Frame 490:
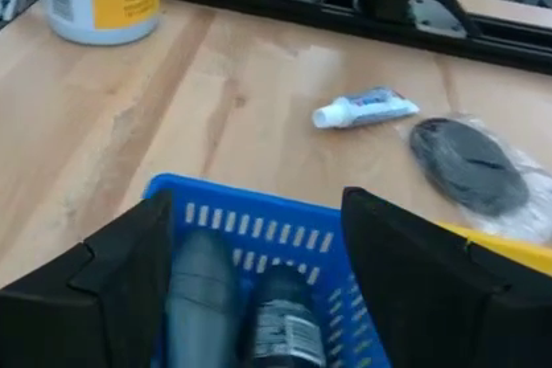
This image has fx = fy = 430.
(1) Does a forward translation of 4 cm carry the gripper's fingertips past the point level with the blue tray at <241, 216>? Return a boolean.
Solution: false
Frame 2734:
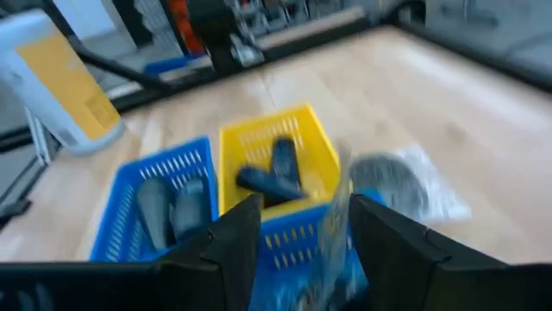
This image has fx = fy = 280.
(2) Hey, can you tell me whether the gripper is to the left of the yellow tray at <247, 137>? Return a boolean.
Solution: false
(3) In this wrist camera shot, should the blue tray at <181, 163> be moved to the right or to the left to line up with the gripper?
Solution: right
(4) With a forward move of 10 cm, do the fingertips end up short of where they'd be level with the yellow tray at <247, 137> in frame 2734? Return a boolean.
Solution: true
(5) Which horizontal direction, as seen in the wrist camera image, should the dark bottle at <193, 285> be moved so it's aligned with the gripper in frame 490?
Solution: right
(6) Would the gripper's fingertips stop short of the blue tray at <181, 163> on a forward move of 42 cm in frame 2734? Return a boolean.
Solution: false
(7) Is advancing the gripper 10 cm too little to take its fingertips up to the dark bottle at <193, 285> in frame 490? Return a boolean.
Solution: false
